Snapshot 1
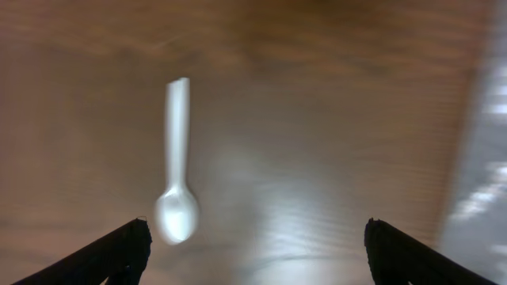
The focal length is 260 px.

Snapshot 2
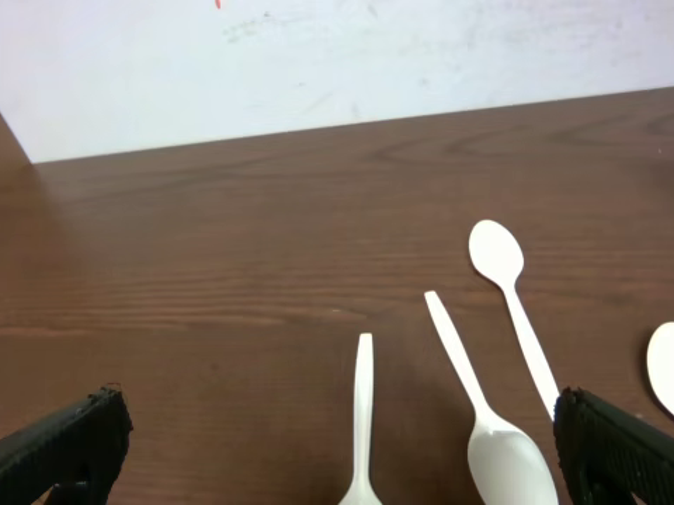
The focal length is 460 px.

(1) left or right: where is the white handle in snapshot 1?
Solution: left
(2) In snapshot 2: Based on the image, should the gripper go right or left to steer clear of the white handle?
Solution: left
